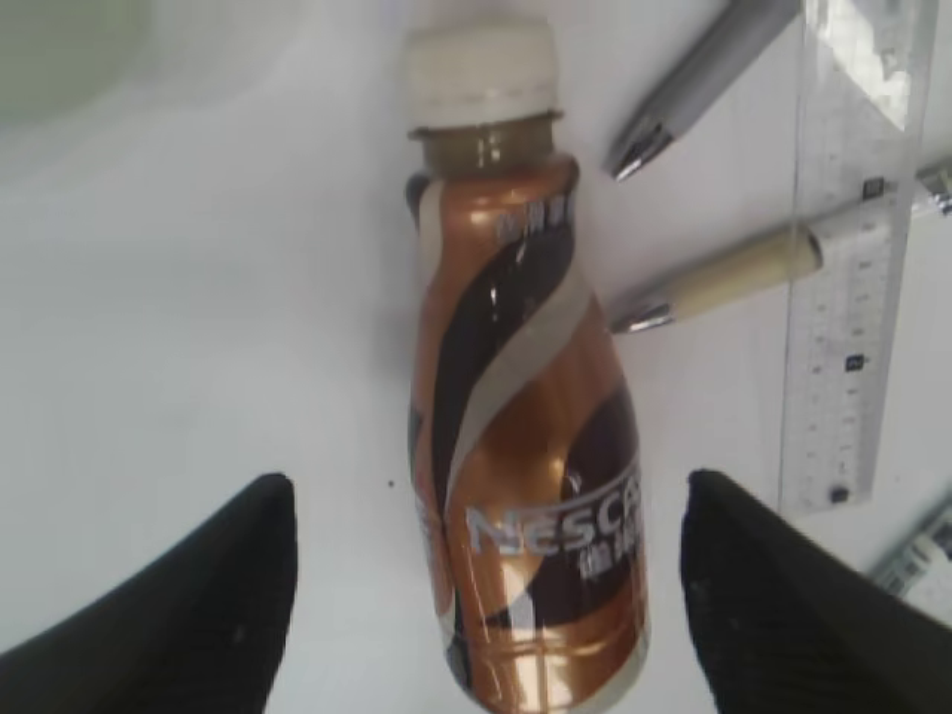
Operator: Would the tool's pointing direction hit within 3.7 centimetres of the brown Nescafe coffee bottle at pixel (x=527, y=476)? Answer yes or no.
Robot: Yes
Operator: Would the tool's pointing direction hit within 5 centimetres of the ruler at pixel (x=867, y=48)? Answer yes or no.
Robot: No
Operator: How far ahead of the fingertips is the ruler at pixel (x=867, y=48), measured along the gripper's pointing direction? Measure in cm. Tell me briefly.
Robot: Approximately 8.4 centimetres.
Operator: How much more must the gripper move forward for its fingers to be level with the brown Nescafe coffee bottle? Measure in cm. Tell me briefly.
Robot: About 3.5 centimetres along the axis.
